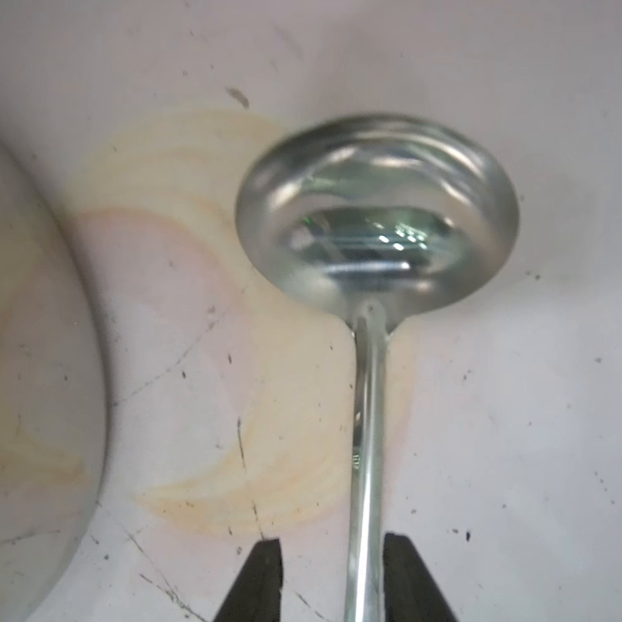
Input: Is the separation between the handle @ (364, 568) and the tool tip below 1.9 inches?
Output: No.
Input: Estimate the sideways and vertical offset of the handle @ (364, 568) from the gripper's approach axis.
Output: Right 0.5 inches, down 2.4 inches.
